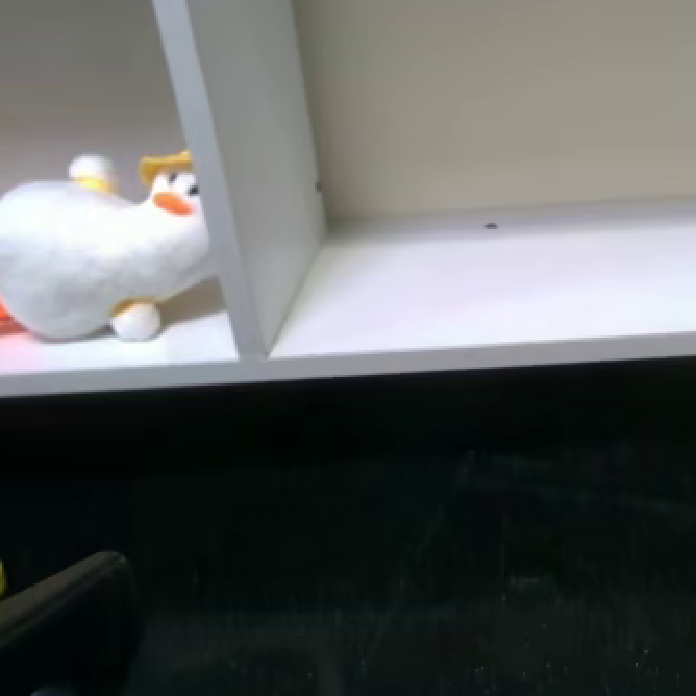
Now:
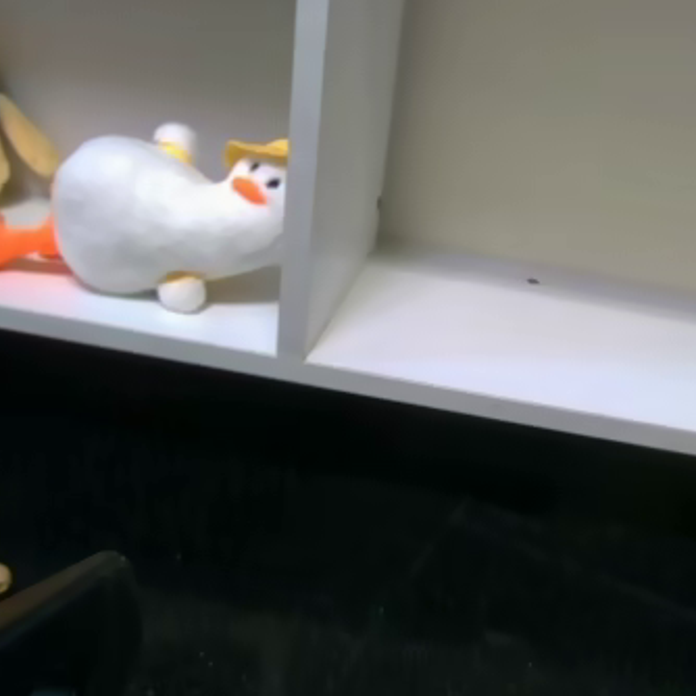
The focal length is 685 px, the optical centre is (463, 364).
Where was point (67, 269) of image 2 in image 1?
[20, 326]
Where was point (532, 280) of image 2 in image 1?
[490, 224]
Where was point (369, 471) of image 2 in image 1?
[369, 452]
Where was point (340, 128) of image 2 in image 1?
[241, 116]
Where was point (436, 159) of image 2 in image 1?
[364, 128]
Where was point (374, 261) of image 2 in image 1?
[327, 245]
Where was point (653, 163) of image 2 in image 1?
[582, 76]
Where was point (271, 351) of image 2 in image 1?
[233, 356]
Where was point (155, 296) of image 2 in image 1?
[110, 331]
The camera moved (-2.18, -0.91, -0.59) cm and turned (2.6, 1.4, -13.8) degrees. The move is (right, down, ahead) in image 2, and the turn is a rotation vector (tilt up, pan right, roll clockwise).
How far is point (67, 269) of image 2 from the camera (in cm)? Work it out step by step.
In image 1: (20, 326)
Lens distortion: small
Corrected for the turn = (20, 326) rotated by (-2.6, -1.4, 13.8) degrees = (17, 249)
Parallax in x = 17 - 67 = -50 px
Pixels from centre = 17 - 463 = -446 px
Depth = (focal length * move right - pixels from centre * move ahead) / parallax = (685 * (-2.18) - (-446) * (-0.59)) / (-50) = (-1493.3 - 263.14) / (-50) = -1756.44 / (-50) = 35.1 cm
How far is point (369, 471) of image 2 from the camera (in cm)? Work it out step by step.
In image 1: (369, 452)
Lens distortion: small
Corrected for the turn = (369, 452) rotated by (-2.6, -1.4, 13.8) degrees = (329, 457)
Parallax in x = 329 - 369 = -40 px
Pixels from centre = 329 - 463 = -134 px
Depth = (focal length * move right - pixels from centre * move ahead) / parallax = (685 * (-2.18) - (-134) * (-0.59)) / (-40) = (-1493.3 - 79.06) / (-40) = -1572.36 / (-40) = 39.3 cm
